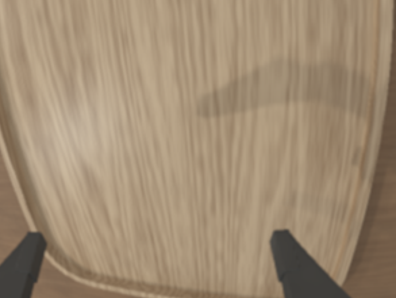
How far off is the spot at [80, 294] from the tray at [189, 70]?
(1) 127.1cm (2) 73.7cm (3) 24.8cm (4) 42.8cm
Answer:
3
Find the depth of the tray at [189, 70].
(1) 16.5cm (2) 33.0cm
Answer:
1
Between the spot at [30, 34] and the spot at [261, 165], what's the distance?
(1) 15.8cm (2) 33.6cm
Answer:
1
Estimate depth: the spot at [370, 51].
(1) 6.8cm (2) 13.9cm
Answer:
2
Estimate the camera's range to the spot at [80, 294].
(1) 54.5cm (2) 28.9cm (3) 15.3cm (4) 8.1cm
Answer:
2
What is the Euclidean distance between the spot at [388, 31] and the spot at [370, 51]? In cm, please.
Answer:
1.6cm
